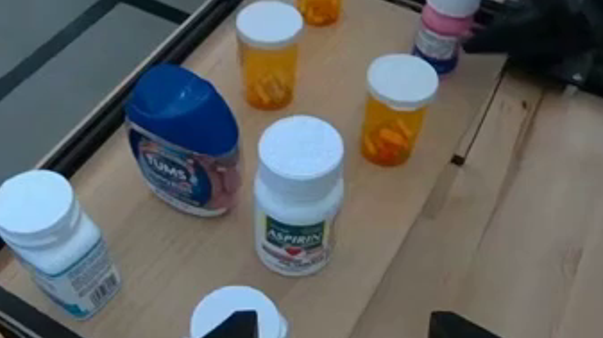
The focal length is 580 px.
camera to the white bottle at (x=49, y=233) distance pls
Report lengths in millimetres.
About 278 millimetres.

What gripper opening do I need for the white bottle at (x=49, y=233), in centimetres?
About 3.9 centimetres, judging by the image.

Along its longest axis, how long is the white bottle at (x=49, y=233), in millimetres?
My estimate is 87 millimetres.

